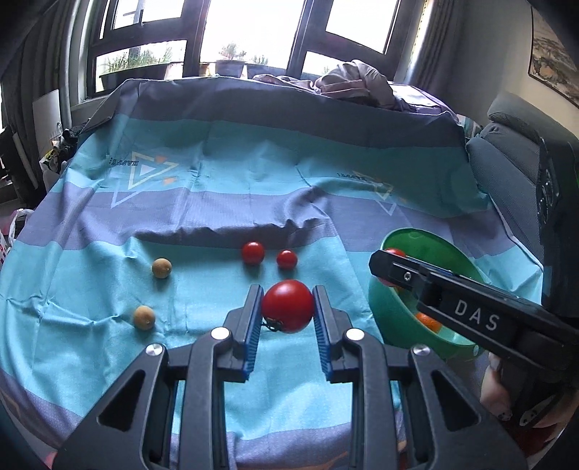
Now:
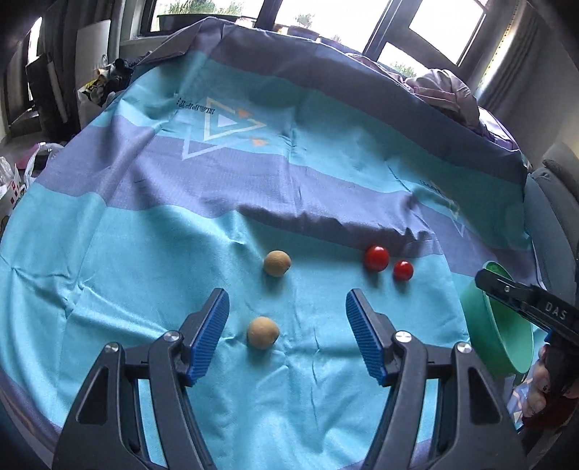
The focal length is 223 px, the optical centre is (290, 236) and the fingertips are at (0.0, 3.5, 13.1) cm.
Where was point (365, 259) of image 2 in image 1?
[242, 255]
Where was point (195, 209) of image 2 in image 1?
[112, 241]
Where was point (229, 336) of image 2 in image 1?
[114, 315]
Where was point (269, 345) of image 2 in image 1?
[147, 325]
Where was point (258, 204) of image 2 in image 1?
[149, 229]
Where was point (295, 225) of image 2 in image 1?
[175, 239]
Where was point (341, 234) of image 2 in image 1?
[215, 239]
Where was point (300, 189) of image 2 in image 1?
[187, 211]
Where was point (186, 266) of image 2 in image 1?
[102, 278]
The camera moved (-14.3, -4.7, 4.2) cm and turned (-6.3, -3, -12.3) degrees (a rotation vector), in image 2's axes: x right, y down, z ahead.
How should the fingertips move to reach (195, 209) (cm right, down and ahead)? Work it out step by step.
Same point in image 1: (112, 241)
Lens distortion: too large to triangulate
Estimated depth ~ 22.4 cm
Right of the camera ~ -10.2 cm
Down from the camera ~ -3.0 cm
From the fingertips = (right, down, depth) - fingertips = (-10.2, -3.0, 22.4) - (0.0, 3.5, 13.1) = (-10.2, -6.5, 9.3) cm
Would closing now pinch that exact spot? no
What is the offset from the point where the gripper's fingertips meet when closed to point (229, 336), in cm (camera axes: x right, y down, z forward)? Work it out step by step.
Same point in image 1: (114, 315)
Lens distortion: too large to triangulate
Estimated depth ~ 14.2 cm
Right of the camera ~ -4.3 cm
Down from the camera ~ 7.1 cm
From the fingertips = (right, down, depth) - fingertips = (-4.3, 7.1, 14.2) - (0.0, 3.5, 13.1) = (-4.3, 3.6, 1.1) cm
Would closing now pinch that exact spot? no
